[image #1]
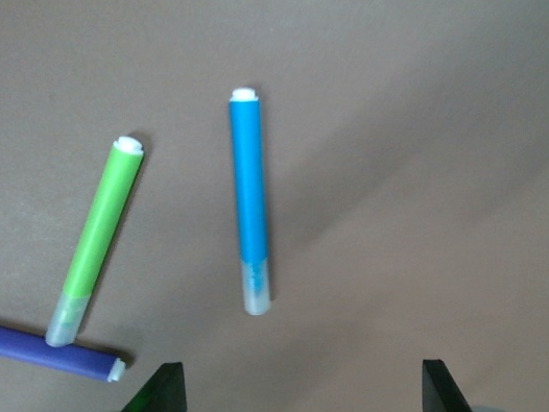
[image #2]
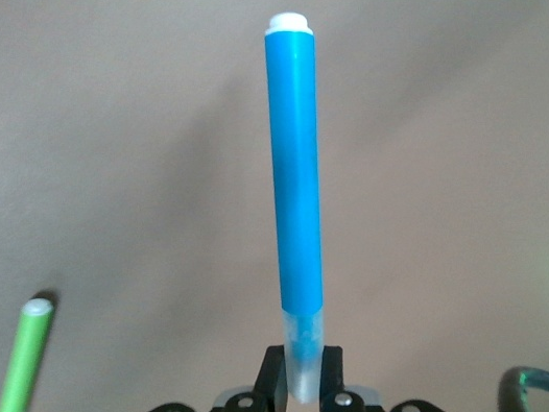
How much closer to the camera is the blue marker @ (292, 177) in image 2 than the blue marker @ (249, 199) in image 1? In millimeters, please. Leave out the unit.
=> 104
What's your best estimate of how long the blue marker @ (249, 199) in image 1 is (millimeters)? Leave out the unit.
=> 138
